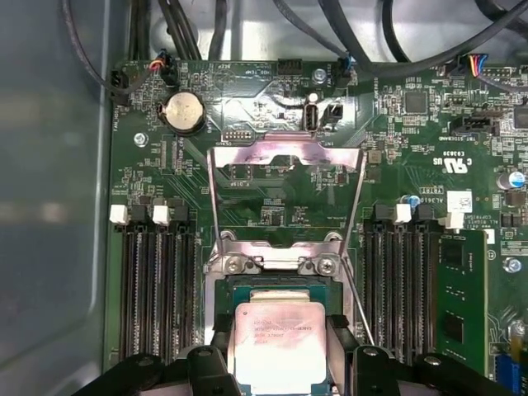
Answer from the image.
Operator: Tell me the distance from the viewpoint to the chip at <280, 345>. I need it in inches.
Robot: Depth: 6.1 in.
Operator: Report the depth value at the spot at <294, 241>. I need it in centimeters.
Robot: Depth: 17.0 cm.
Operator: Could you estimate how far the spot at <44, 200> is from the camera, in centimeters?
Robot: Roughly 12.5 cm.
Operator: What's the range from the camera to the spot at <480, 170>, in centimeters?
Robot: About 17.1 cm from the camera.
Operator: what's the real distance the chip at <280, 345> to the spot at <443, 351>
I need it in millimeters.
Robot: Straight line: 78 mm.
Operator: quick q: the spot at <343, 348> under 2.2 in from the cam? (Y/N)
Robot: N
